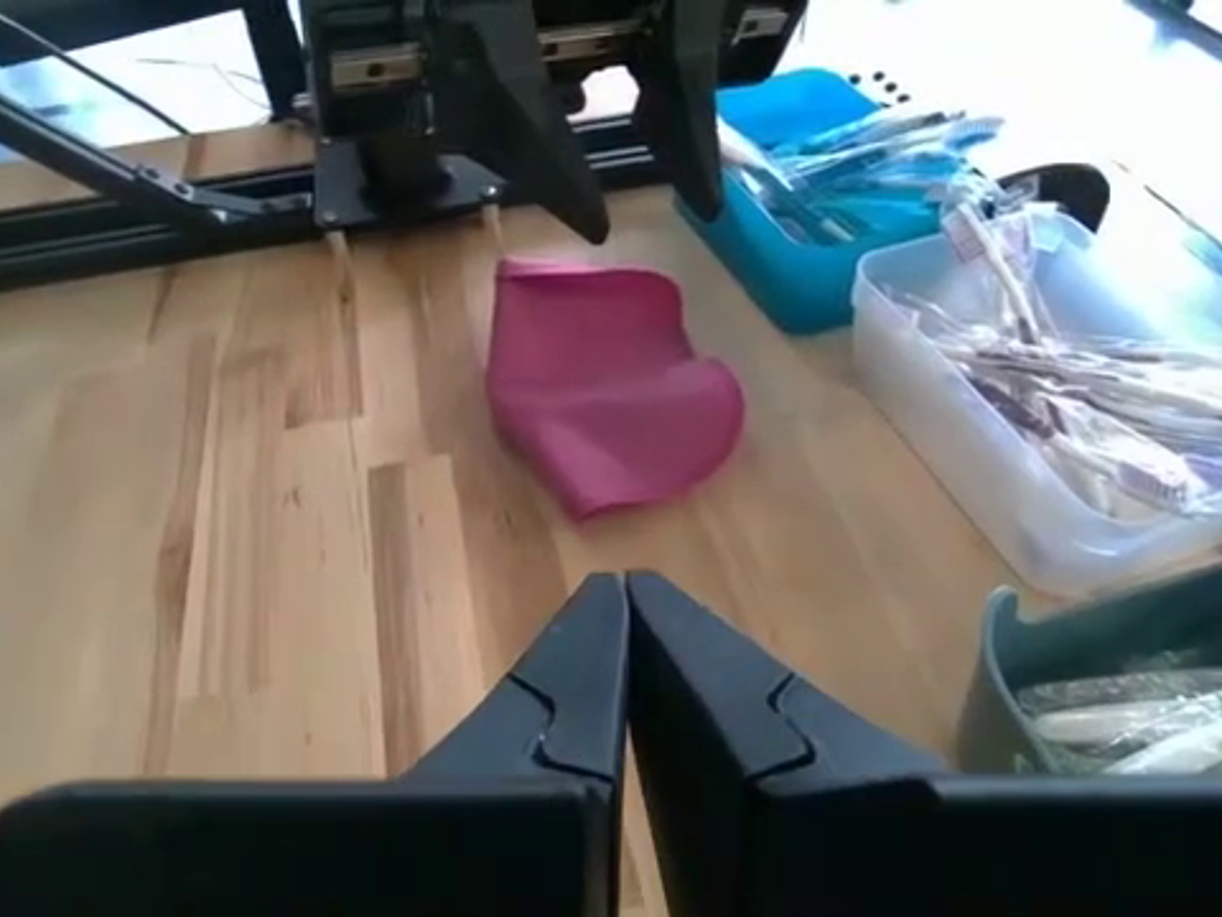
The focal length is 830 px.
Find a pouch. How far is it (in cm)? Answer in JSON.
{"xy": [604, 383], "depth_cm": 43.5}
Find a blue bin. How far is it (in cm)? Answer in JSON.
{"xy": [821, 179], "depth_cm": 49.8}
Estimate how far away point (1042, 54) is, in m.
2.531
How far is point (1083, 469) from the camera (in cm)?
33.5
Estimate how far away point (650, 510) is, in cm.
40.4
